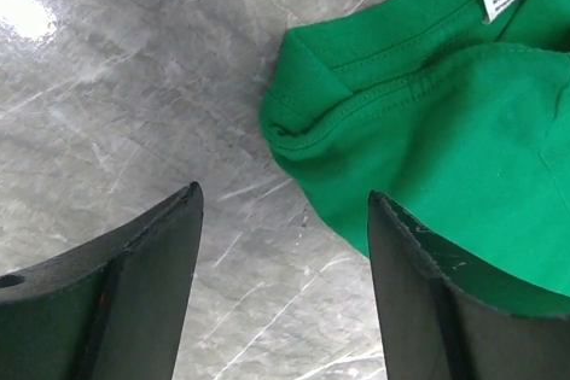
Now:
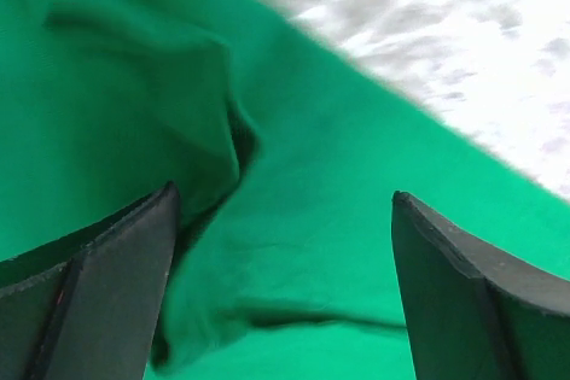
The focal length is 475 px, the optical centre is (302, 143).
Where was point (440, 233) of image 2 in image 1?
on the gripper
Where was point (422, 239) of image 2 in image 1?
on the gripper
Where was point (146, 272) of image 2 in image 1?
on the gripper
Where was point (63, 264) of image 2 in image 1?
on the gripper
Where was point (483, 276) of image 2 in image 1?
on the gripper
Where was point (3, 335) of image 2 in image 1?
on the gripper
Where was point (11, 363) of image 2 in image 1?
on the gripper
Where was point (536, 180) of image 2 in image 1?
out of view
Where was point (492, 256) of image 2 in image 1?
on the gripper
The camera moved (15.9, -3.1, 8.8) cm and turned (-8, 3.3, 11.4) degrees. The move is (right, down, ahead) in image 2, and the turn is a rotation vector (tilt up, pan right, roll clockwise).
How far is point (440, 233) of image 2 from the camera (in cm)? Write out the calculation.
Match in image 1: it moves with the camera, so can't triangulate
Depth ≈ 10.5 cm
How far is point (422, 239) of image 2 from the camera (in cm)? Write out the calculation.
Match in image 1: it moves with the camera, so can't triangulate
Depth ≈ 11.1 cm
